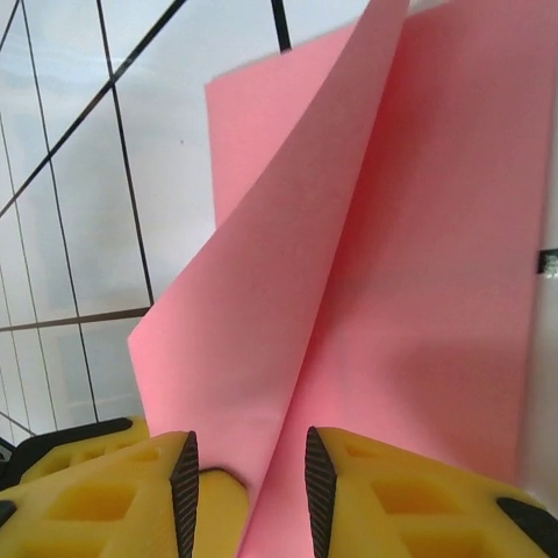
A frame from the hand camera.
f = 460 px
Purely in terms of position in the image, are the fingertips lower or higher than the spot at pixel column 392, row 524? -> higher
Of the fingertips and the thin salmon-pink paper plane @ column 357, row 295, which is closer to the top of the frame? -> the thin salmon-pink paper plane @ column 357, row 295
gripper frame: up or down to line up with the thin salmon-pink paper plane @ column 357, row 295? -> up
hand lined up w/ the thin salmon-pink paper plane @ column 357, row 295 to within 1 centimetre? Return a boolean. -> false
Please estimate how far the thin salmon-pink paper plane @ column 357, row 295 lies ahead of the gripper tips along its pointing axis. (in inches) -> 1.2 inches
